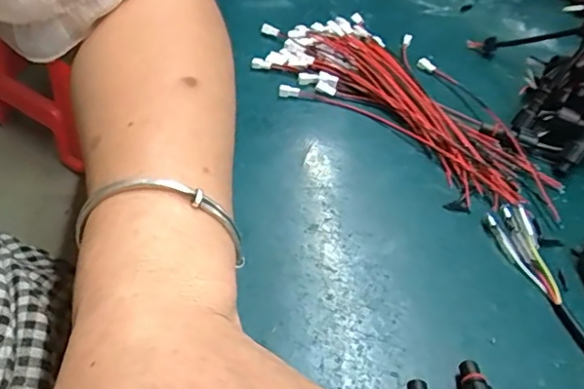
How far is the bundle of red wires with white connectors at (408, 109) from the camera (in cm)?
35.3
